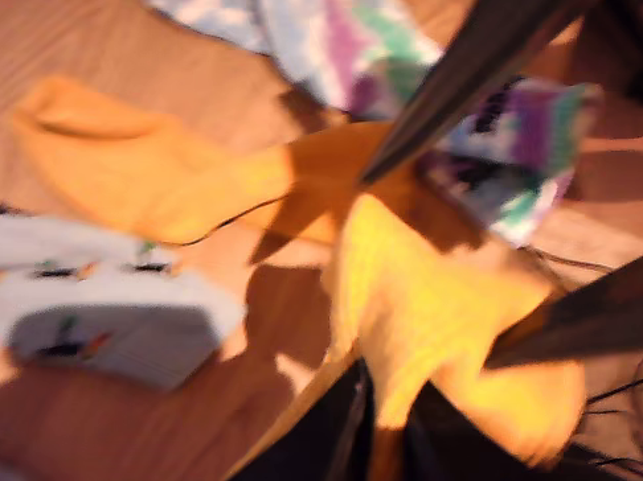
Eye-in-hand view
camera depth of pixel (x=28, y=19) (centimeters): 37.0
camera-nearest of pixel (x=438, y=411) and pixel (x=634, y=74): pixel (x=438, y=411)
pixel (x=46, y=434) distance to camera (centimeters): 27.6
greater camera distance (pixel (x=601, y=440), pixel (x=61, y=334)): pixel (x=601, y=440)
camera-to-pixel (x=160, y=371) distance (centimeters): 28.4
Distance (pixel (x=601, y=440), pixel (x=160, y=371)) (centimeters): 105.1
dist pixel (x=28, y=19) to pixel (x=634, y=74) (centimeters): 147.8
